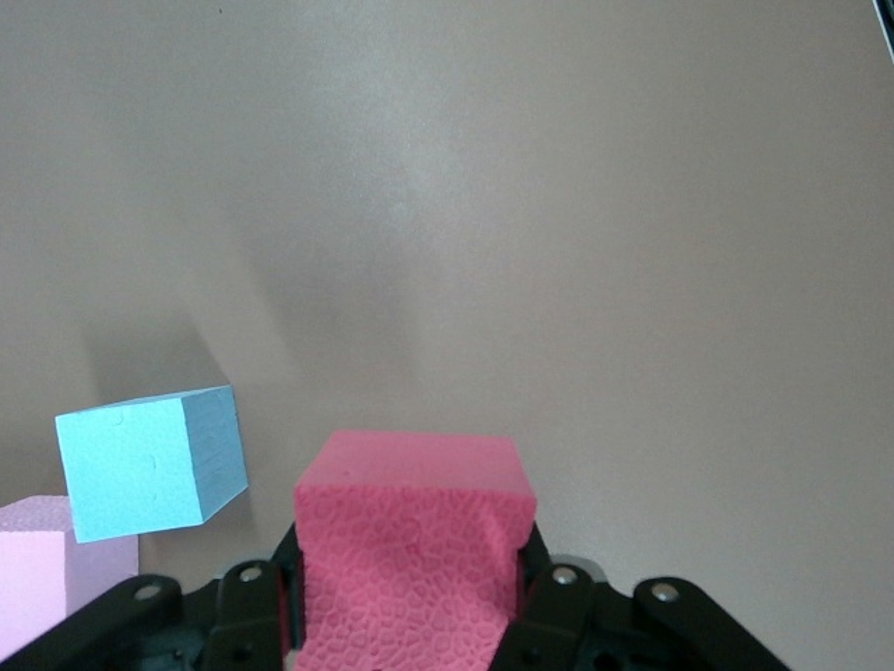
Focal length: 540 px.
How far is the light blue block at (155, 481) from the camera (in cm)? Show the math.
True span ≈ 6.1 cm
Edge pixels: (142, 398), (164, 529)
Span in the image = sqrt((164 - 142)^2 + (529 - 398)^2) = 133 px
Distance from the camera = focal length * true span / span in the image = 540 * 6.1 / 133 = 24.8 cm
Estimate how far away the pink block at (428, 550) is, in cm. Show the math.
True span ≈ 5.0 cm
Edge pixels: (303, 550), (517, 550)
Span in the image = 517 - 303 = 214 px
Distance from the camera = focal length * true span / span in the image = 540 * 5.0 / 214 = 12.6 cm
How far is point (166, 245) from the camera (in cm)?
30.2
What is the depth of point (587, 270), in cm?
30.7
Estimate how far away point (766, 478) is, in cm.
31.4
